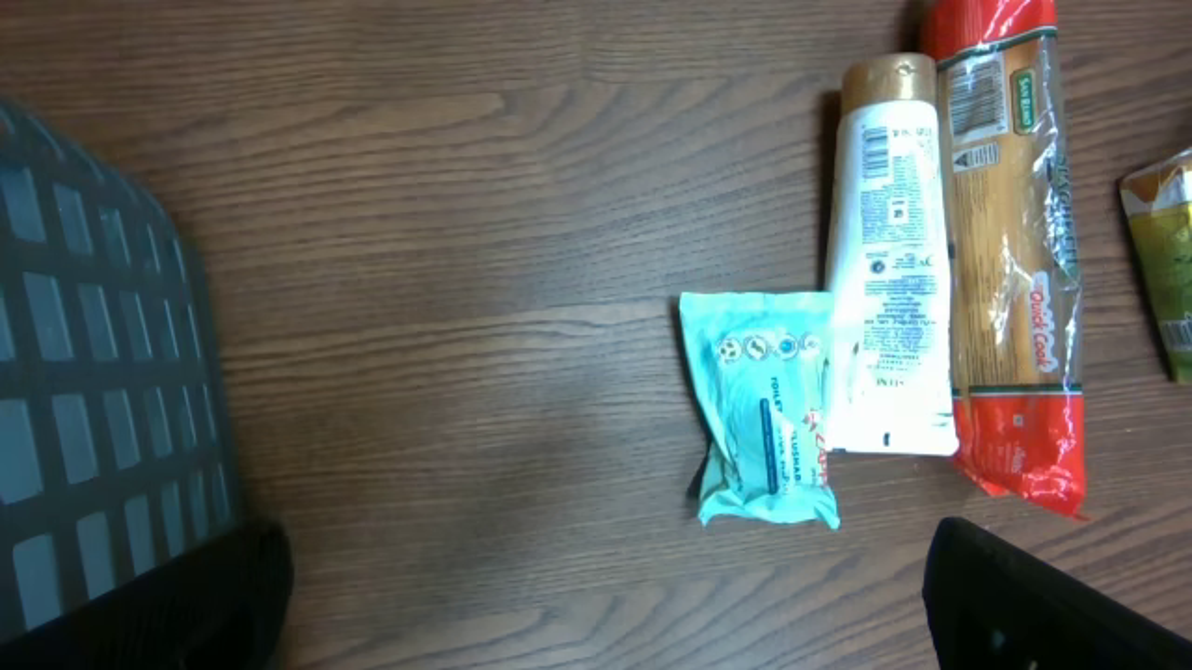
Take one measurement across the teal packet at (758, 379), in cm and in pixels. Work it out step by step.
Physical size ~ 12.2 cm
Opposite edges: (755, 294), (763, 519)
Size in pixels = sqrt((763 - 755)**2 + (519 - 294)**2) = 225 px
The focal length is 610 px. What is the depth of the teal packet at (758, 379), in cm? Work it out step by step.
Distance from the camera = focal length * physical size / size in pixels = 610 * 12.2 / 225 = 33.1 cm
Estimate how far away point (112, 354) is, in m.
0.208
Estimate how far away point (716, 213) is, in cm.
34.7
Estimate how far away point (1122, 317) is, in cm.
37.4
